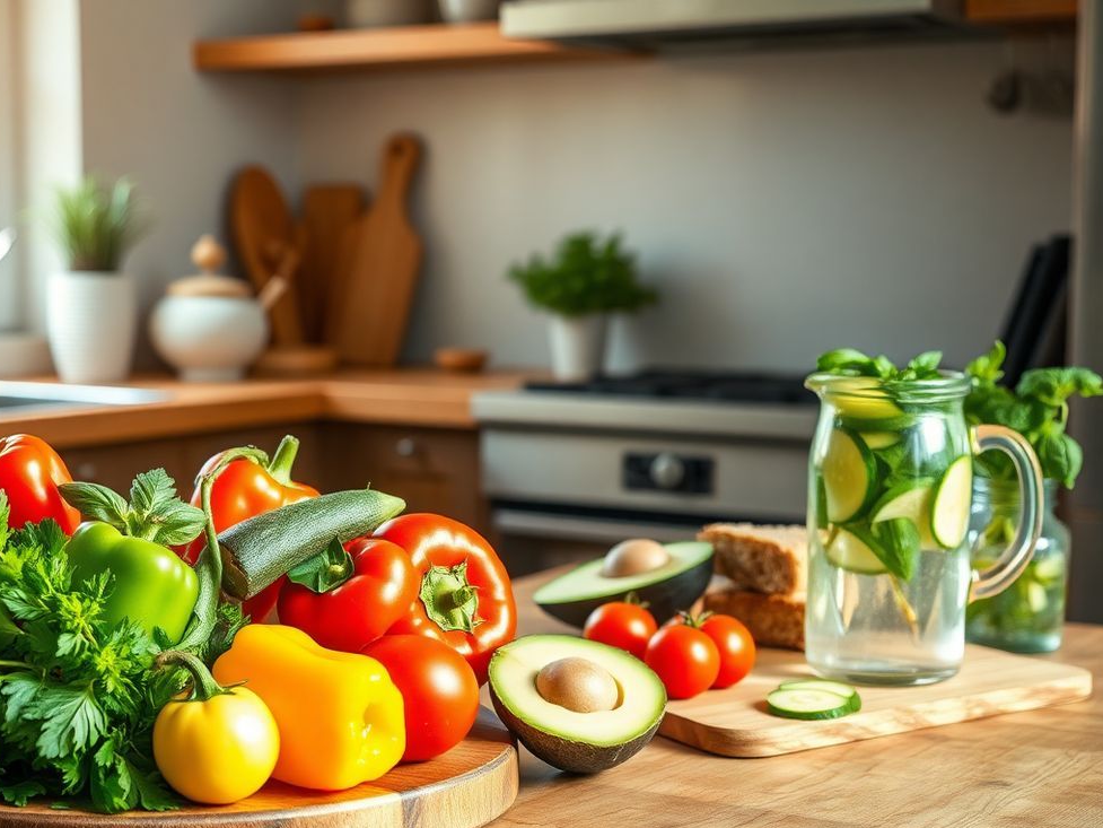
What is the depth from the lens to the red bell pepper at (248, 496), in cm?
115.4
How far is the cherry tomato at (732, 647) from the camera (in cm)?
128.0
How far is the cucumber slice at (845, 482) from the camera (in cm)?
120.6
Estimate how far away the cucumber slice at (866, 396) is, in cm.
120.1
